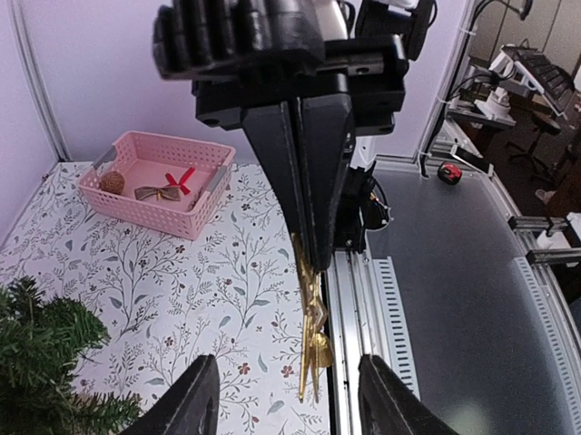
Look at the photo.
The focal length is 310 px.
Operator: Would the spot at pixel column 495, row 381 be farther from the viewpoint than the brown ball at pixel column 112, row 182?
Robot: no
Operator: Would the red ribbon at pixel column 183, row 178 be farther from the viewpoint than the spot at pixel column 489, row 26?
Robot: no
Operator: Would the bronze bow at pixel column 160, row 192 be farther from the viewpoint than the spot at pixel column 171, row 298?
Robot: yes
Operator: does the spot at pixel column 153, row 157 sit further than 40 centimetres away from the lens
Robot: yes
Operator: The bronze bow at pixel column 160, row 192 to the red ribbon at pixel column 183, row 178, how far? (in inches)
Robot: 2.6 inches
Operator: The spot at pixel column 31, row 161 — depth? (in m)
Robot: 0.612 metres
